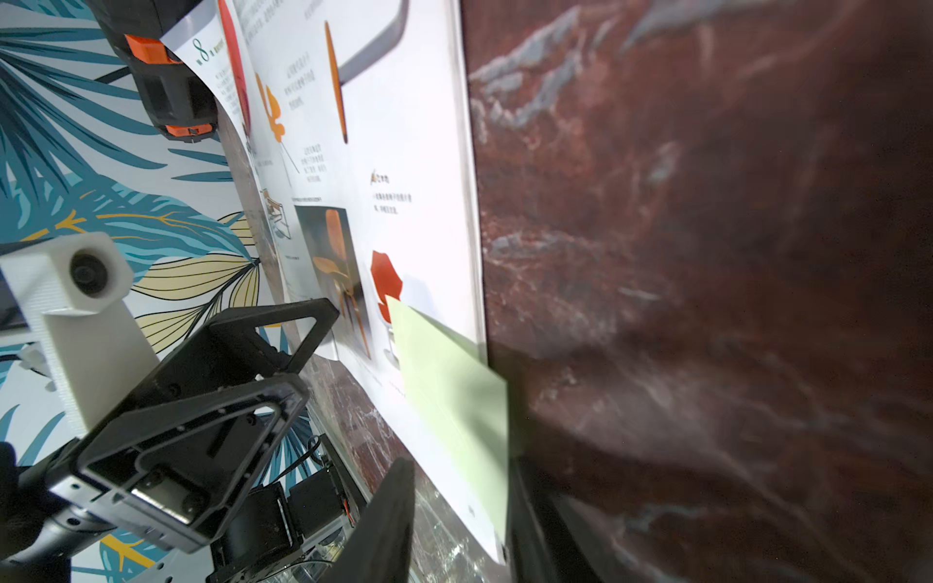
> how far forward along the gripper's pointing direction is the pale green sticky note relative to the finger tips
Depth-wise, along the approach, the pale green sticky note lies in front of the fingers by 2.4 cm.
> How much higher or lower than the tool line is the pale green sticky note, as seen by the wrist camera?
From the hand camera's perspective, the pale green sticky note is offset from the gripper centerline by 0.7 cm up.
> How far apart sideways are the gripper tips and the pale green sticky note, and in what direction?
The TCP must translate sideways to align with the pale green sticky note, by 0.2 cm left.
